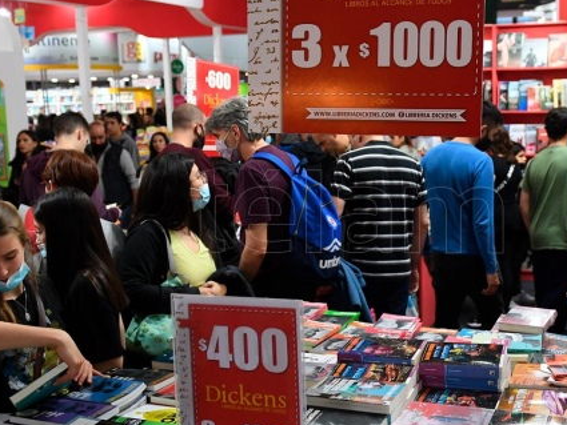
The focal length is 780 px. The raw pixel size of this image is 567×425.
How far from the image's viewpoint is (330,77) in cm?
206

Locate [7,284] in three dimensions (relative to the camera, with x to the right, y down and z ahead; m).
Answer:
(-0.82, 0.22, 2.42)

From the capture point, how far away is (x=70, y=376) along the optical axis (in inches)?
94.2

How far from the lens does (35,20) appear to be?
443 inches

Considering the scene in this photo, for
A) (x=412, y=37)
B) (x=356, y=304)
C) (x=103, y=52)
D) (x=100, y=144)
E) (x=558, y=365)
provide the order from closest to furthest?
(x=412, y=37)
(x=558, y=365)
(x=356, y=304)
(x=100, y=144)
(x=103, y=52)

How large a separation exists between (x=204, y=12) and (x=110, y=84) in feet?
30.2

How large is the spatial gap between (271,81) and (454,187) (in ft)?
8.33

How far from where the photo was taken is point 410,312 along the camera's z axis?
15.0 ft

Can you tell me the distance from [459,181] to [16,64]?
439 cm

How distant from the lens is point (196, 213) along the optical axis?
3375 mm

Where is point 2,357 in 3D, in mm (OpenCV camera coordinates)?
(-808, 420, 2336)

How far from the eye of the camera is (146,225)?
315cm

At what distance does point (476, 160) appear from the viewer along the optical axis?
4.31m

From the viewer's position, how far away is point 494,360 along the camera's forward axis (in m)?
2.43

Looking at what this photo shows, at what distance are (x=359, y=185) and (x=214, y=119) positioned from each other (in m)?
1.38

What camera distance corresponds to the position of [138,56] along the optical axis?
16816 millimetres

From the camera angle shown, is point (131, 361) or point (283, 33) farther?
point (131, 361)

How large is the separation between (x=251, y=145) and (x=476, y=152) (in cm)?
127

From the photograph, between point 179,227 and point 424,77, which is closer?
point 424,77

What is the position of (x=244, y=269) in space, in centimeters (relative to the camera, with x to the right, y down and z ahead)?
(-18, 27, 368)

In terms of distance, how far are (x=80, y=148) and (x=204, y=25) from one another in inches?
261

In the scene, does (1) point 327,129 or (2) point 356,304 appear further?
(2) point 356,304

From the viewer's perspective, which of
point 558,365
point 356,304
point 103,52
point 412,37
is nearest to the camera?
point 412,37
